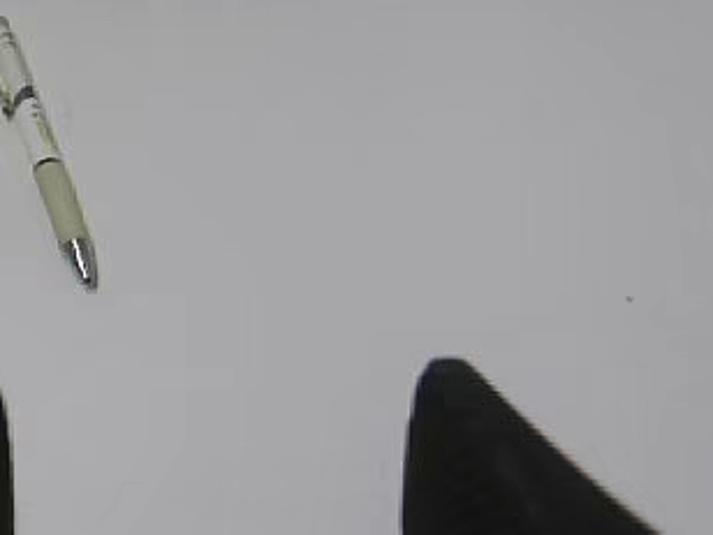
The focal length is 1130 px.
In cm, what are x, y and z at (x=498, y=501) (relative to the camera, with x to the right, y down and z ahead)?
(1.1, 1.9, 9.3)

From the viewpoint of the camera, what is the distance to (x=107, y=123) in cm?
44.0

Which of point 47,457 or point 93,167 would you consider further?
point 93,167

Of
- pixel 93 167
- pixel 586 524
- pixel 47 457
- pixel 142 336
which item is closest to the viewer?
pixel 586 524

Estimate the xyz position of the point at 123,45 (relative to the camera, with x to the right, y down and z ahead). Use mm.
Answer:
(-97, -93, 466)

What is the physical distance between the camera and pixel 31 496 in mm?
348

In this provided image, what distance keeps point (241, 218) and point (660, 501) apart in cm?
17.1

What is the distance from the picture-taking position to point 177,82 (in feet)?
1.50

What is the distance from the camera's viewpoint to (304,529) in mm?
355

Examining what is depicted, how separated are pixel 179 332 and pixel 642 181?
0.635ft

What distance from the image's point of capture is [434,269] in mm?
421

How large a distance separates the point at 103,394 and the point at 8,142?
0.12 m

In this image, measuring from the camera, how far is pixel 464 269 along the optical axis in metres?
0.42

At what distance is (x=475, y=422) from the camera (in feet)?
0.34

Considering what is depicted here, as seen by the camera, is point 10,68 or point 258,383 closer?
point 258,383

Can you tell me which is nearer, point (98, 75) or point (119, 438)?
point (119, 438)

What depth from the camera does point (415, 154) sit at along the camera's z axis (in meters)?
0.45

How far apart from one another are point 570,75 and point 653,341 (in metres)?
0.13

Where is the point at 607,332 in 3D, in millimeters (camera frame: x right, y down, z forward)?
(87, 22, 415)

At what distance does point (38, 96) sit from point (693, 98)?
269 millimetres

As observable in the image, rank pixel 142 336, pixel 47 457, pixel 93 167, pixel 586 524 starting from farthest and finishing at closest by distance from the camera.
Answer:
pixel 93 167, pixel 142 336, pixel 47 457, pixel 586 524

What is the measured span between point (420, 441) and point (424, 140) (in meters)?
0.35

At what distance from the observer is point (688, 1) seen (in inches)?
20.73
